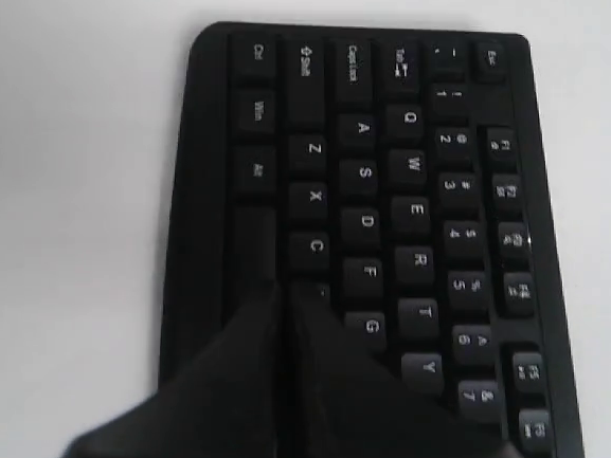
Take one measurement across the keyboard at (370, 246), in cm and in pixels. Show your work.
Real size ≈ 14.4 cm
Opposite edges: (170, 237), (556, 255)
Size in the image = √((556 − 170)² + (255 − 237)²) = 386 px
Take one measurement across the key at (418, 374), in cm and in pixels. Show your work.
Real size ≈ 1.4 cm
Opposite edges: (401, 374), (443, 374)
Size in the image = 443 − 401 = 42 px
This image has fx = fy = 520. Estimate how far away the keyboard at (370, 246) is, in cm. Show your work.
Depth = focal length × real size ÷ size in the image = 520 × 14.4 ÷ 386 = 19.4 cm
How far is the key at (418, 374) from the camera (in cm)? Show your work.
Depth = focal length × real size ÷ size in the image = 520 × 1.4 ÷ 42 = 17.3 cm
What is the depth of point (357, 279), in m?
0.185
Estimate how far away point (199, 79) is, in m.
0.204
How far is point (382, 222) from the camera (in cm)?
19.5
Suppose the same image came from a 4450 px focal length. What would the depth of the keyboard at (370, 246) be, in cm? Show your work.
Depth = focal length × real size ÷ size in the image = 4450 × 14.4 ÷ 386 = 166.0 cm
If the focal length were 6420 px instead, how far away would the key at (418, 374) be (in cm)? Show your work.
Depth = focal length × real size ÷ size in the image = 6420 × 1.4 ÷ 42 = 214.0 cm
